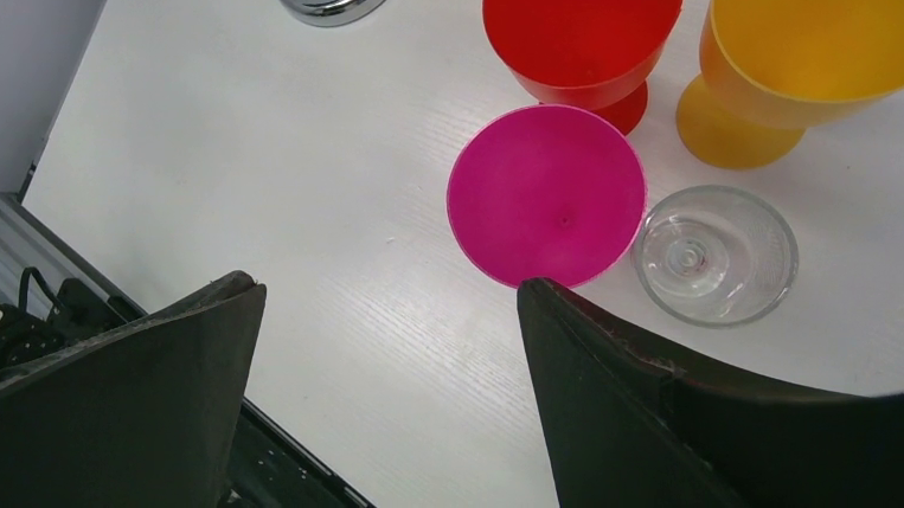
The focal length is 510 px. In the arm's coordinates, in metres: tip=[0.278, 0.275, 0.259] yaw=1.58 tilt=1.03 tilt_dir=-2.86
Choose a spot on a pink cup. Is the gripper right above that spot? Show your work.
Pink cup: at (546, 188)
Spot straight below the gripper: (529, 276)
Error right in the picture ≈ 0.023 m
Error up in the picture ≈ 0.053 m
Picture right, in the arm's axes = (cos(yaw), sin(yaw)) = (cos(1.58), sin(1.58)) = (-0.009, 1.000)
Picture up, in the arm's axes = (-sin(yaw), cos(yaw)) = (-1.000, -0.009)
Move = error right × picture right + error up × picture up = 0.023 × (-0.009, 1.000) + 0.053 × (-1.000, -0.009) = (-0.053, 0.023) m
Target = tip + move = (0.278, 0.275) + (-0.053, 0.023) = (0.225, 0.298) m
Length of the move = √((-0.053)² + 0.023²) = 0.058 m
Lined up (within 0.02 m)? 0.058 ≥ 0.02, so no
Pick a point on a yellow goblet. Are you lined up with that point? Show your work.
Yellow goblet: at (801, 57)
Spot straight below the gripper: (529, 276)
Error right in the picture ≈ 0.152 m
Error up in the picture ≈ 0.115 m
Picture right, in the arm's axes = (cos(yaw), sin(yaw)) = (cos(1.58), sin(1.58)) = (-0.009, 1.000)
Picture up, in the arm's axes = (-sin(yaw), cos(yaw)) = (-1.000, -0.009)
Move = error right × picture right + error up × picture up = 0.152 × (-0.009, 1.000) + 0.115 × (-1.000, -0.009) = (-0.116, 0.151) m
Target = tip + move = (0.278, 0.275) + (-0.116, 0.151) = (0.162, 0.426) m
Length of the move = √((-0.116)² + 0.151²) = 0.190 m
Lined up (within 0.02 m)? 0.190 ≥ 0.02, so no
